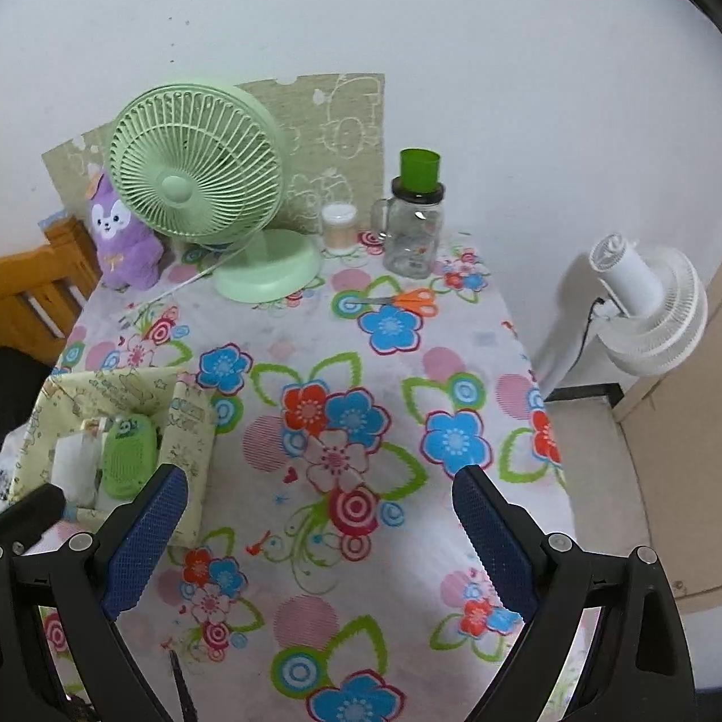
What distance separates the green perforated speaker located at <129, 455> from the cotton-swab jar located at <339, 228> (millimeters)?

~422 millimeters

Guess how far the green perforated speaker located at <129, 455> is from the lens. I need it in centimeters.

~31.4 centimeters

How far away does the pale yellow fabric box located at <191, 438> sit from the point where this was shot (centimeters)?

~30.9 centimeters

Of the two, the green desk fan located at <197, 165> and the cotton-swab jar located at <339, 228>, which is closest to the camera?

The green desk fan

